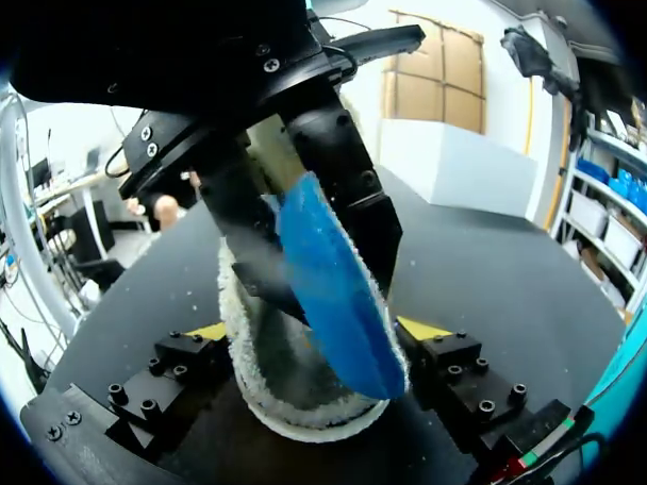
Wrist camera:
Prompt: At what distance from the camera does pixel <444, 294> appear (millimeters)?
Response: Approximately 163 millimeters.

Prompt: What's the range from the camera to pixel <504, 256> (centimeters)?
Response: Roughly 21.6 centimeters.

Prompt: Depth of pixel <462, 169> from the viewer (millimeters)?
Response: Around 324 millimeters.

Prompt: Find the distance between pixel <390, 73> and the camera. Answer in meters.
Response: Roughly 1.076 meters.

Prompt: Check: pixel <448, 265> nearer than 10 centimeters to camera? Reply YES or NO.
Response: NO

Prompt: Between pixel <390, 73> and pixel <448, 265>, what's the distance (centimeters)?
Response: ~142.0 centimeters

